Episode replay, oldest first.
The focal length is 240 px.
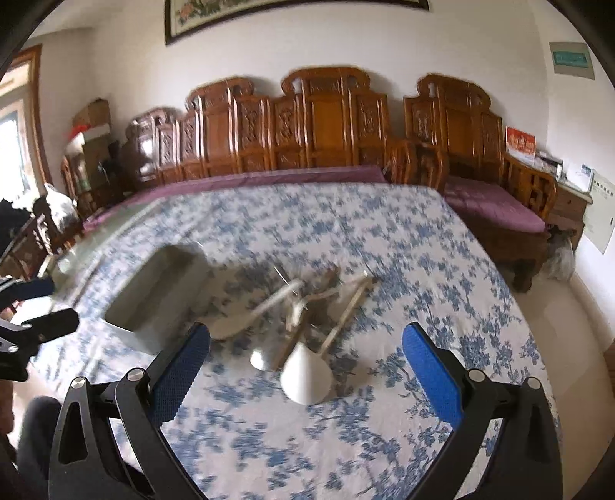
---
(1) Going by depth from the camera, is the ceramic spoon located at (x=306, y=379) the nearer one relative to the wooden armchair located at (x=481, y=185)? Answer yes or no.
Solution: Yes
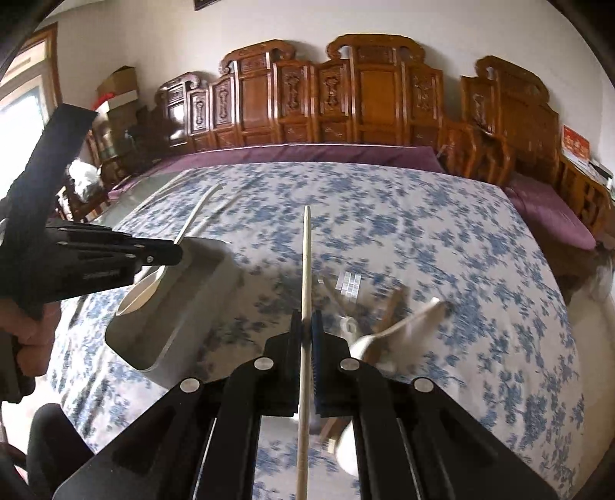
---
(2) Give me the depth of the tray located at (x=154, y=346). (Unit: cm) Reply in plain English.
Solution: The camera is separated from the tray located at (x=154, y=346) by 25.9 centimetres.
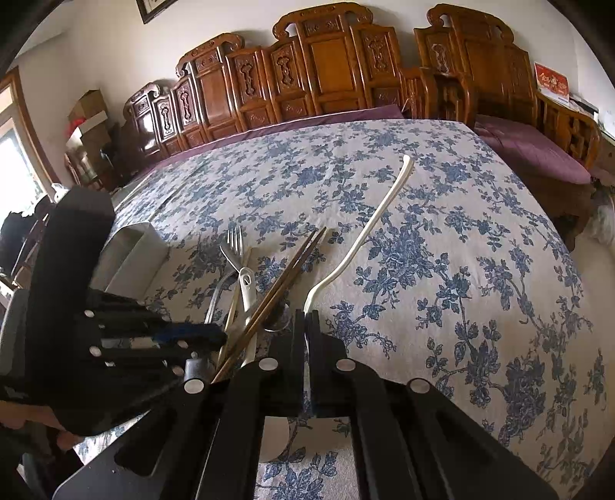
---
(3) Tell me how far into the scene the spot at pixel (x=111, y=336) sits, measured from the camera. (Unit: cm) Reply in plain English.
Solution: The distance from the camera to the spot at pixel (x=111, y=336) is 11.6 centimetres.
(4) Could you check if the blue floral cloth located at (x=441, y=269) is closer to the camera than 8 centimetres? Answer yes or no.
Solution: No
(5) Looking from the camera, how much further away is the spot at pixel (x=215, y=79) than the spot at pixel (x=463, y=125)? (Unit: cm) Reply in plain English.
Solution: The spot at pixel (x=215, y=79) sits deeper in the scene than the spot at pixel (x=463, y=125), by 61.3 centimetres.
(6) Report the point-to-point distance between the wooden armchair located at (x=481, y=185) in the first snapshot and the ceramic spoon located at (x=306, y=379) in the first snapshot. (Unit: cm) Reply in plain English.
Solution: Going straight from the wooden armchair located at (x=481, y=185) in the first snapshot to the ceramic spoon located at (x=306, y=379) in the first snapshot covers 135.2 centimetres.
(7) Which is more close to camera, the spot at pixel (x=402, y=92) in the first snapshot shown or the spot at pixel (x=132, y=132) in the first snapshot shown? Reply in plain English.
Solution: Depth-wise, of the spot at pixel (x=402, y=92) in the first snapshot shown and the spot at pixel (x=132, y=132) in the first snapshot shown, the nearer is the spot at pixel (x=402, y=92) in the first snapshot shown.
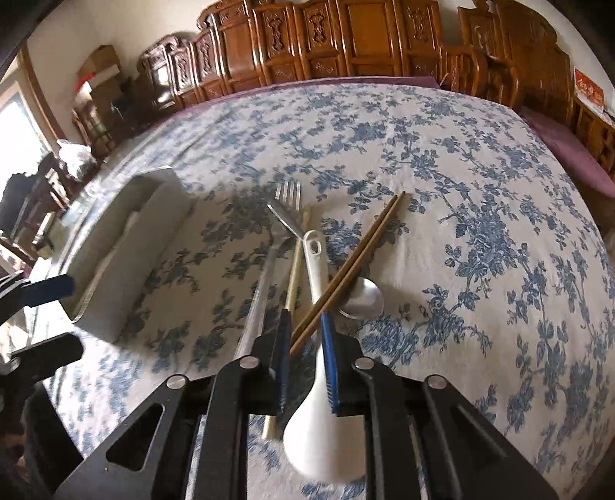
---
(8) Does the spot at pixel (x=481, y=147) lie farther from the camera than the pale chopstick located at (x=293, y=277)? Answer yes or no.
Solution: Yes
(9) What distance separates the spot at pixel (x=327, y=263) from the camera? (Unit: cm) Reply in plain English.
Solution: The range from the camera to the spot at pixel (x=327, y=263) is 17.4 centimetres.
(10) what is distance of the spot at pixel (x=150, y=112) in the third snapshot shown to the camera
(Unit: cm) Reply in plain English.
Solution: From the lens, the spot at pixel (x=150, y=112) in the third snapshot shown is about 122.8 centimetres away.
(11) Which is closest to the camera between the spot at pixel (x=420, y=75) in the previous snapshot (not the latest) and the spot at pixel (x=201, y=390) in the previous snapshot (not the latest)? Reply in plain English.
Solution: For the spot at pixel (x=420, y=75) in the previous snapshot (not the latest) versus the spot at pixel (x=201, y=390) in the previous snapshot (not the latest), closer to the camera is the spot at pixel (x=201, y=390) in the previous snapshot (not the latest).
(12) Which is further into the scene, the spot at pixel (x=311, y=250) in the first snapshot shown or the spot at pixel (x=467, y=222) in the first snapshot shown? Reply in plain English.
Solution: When the spot at pixel (x=311, y=250) in the first snapshot shown and the spot at pixel (x=467, y=222) in the first snapshot shown are compared by camera distance, the farther is the spot at pixel (x=467, y=222) in the first snapshot shown.
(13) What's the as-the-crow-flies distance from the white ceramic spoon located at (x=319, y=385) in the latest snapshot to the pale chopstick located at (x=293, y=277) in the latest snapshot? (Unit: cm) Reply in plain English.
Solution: The actual distance between the white ceramic spoon located at (x=319, y=385) in the latest snapshot and the pale chopstick located at (x=293, y=277) in the latest snapshot is close to 8.5 centimetres.
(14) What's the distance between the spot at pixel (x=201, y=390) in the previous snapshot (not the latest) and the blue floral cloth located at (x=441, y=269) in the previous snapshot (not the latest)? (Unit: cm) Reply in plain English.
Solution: A straight line from the spot at pixel (x=201, y=390) in the previous snapshot (not the latest) to the blue floral cloth located at (x=441, y=269) in the previous snapshot (not the latest) would be 20.8 centimetres long.
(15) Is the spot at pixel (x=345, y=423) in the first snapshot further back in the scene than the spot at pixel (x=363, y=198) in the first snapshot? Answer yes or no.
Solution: No
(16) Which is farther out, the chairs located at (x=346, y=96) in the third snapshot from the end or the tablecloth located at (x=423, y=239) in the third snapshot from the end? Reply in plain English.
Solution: Of the chairs located at (x=346, y=96) in the third snapshot from the end and the tablecloth located at (x=423, y=239) in the third snapshot from the end, the one sitting further away is the chairs.
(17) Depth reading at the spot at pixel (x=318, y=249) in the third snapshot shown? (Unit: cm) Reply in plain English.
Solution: The spot at pixel (x=318, y=249) in the third snapshot shown is at a depth of 24.7 centimetres.
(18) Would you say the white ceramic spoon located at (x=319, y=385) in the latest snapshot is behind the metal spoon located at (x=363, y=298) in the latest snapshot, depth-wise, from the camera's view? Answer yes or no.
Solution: No
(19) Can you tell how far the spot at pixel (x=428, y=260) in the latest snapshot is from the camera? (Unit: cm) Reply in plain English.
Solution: Looking through the camera, the spot at pixel (x=428, y=260) in the latest snapshot is about 16.3 centimetres away.
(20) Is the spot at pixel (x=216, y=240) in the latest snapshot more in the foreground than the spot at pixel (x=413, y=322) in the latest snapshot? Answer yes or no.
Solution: No
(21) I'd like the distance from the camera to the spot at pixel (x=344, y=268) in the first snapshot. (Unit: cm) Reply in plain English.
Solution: Relative to the camera, the spot at pixel (x=344, y=268) in the first snapshot sits at a depth of 39.9 centimetres.
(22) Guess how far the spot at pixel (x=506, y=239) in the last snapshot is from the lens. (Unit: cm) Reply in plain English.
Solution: The distance from the camera to the spot at pixel (x=506, y=239) in the last snapshot is 15.4 centimetres.
